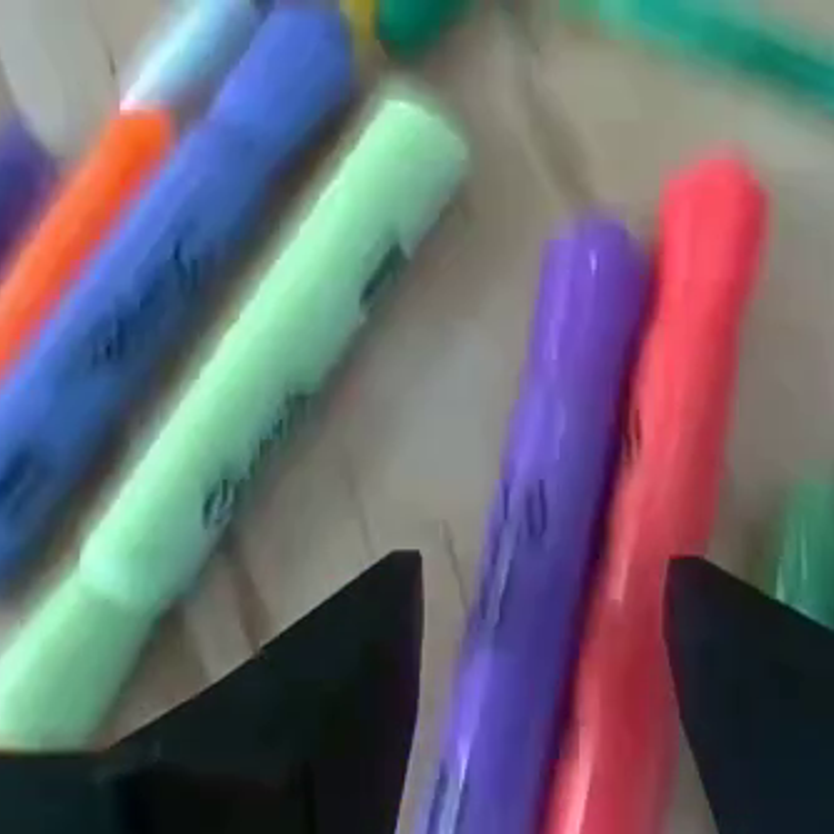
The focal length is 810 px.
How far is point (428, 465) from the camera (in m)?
0.135
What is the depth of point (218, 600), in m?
0.133
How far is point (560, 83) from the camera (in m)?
0.145
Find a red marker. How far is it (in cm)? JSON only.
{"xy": [615, 765], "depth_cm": 11.4}
